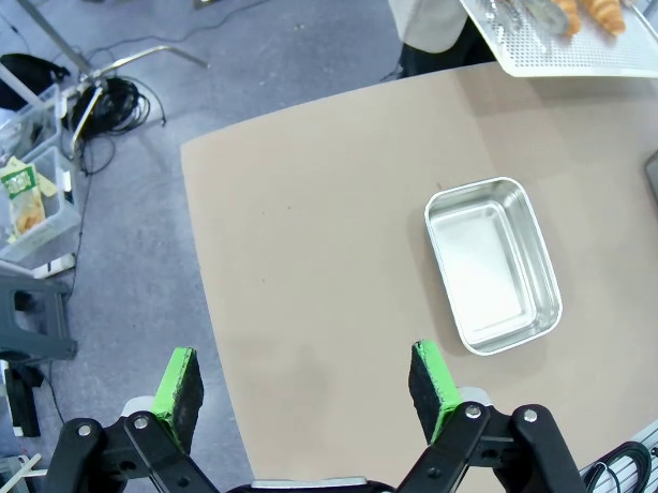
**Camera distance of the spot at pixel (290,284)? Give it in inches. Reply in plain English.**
Looking through the camera, the spot at pixel (290,284) is about 18.2 in away.

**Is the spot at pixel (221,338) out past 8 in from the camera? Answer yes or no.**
Yes

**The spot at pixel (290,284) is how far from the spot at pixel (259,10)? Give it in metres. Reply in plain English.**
In the real scene, the spot at pixel (259,10) and the spot at pixel (290,284) are separated by 1.711 m, point to point.

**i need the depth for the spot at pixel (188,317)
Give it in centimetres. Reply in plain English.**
In this image, the depth of the spot at pixel (188,317) is roughly 139.6 cm.

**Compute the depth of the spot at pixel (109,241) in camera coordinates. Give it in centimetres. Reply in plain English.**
The spot at pixel (109,241) is at a depth of 148.2 cm.

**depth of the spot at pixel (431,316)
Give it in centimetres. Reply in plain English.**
The range from the camera to the spot at pixel (431,316) is 44.3 cm.

